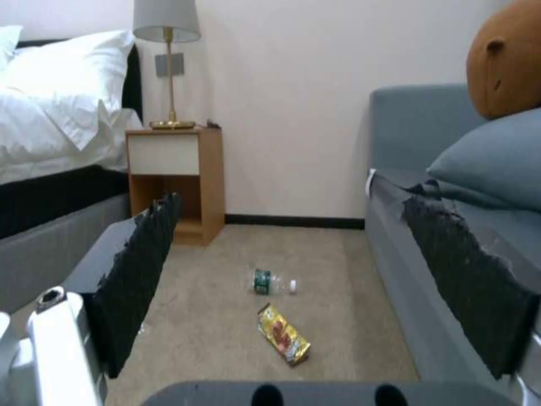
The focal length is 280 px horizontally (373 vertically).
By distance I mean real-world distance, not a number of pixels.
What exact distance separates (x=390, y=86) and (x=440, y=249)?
1411 millimetres

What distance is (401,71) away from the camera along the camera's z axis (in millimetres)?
1397

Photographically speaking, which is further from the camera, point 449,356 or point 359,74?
point 359,74

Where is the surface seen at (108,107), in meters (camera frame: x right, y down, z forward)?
(-0.810, -0.361, 1.353)

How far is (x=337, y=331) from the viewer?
810 mm

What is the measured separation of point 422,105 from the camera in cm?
128.4

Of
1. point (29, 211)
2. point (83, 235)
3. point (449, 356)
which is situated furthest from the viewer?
point (83, 235)

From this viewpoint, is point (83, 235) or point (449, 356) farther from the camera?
point (83, 235)

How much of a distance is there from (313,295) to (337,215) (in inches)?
25.83

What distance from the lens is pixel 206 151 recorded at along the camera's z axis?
4.536 ft

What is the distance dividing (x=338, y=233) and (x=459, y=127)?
0.679 meters

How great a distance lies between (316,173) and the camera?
5.072 ft

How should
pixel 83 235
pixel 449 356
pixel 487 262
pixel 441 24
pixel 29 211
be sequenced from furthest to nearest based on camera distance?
pixel 441 24, pixel 83 235, pixel 29 211, pixel 449 356, pixel 487 262

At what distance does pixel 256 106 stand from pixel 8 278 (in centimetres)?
118.0

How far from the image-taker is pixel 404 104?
1303 millimetres

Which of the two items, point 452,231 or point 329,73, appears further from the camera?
point 329,73

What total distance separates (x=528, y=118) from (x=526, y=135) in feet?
0.146

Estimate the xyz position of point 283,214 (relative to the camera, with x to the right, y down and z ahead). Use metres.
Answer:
(0.071, 0.047, 1.609)

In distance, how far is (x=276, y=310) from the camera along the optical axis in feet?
2.807

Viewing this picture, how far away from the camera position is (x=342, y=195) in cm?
153.9

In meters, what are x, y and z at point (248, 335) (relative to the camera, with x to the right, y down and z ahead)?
(-0.067, 0.288, 0.799)

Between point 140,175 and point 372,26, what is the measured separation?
130.6 cm

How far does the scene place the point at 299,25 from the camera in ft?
4.763
